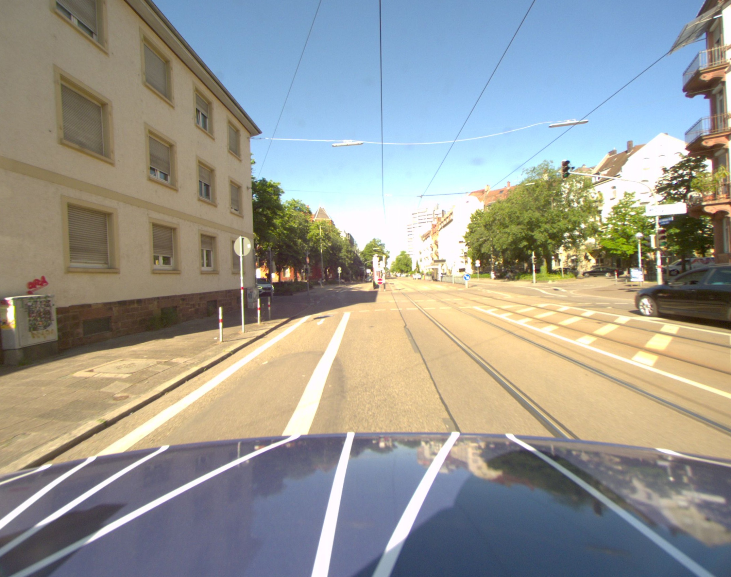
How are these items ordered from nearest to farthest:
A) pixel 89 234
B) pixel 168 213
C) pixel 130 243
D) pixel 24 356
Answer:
1. pixel 24 356
2. pixel 89 234
3. pixel 130 243
4. pixel 168 213

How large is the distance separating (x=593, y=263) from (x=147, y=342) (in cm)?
6703

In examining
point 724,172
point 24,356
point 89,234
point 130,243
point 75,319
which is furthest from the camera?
point 724,172

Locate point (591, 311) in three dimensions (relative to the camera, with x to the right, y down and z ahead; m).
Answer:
(8.85, 0.88, 12.64)

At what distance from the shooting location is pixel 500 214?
37164mm

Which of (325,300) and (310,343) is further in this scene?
(325,300)

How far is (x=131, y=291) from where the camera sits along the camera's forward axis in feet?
28.7

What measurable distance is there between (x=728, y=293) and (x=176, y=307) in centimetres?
1555

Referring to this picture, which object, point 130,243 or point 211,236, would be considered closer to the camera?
point 130,243

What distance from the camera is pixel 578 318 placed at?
10.9m

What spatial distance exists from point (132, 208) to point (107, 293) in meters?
2.62

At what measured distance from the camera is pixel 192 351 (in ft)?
24.4

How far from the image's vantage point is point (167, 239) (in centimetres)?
1049

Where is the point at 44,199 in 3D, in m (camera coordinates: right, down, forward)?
(-7.07, -1.96, 6.41)

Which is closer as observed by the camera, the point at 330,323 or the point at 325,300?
the point at 330,323

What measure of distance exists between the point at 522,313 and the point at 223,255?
13239 millimetres

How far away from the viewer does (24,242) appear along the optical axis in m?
6.06

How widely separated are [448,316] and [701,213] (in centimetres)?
1822

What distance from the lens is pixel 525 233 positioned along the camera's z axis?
113 feet

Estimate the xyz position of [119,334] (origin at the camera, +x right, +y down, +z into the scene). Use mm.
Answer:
(-6800, 1268, 8256)

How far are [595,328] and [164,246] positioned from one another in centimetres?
1374

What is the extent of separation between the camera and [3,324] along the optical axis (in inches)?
217

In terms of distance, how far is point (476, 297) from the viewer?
71.6 feet
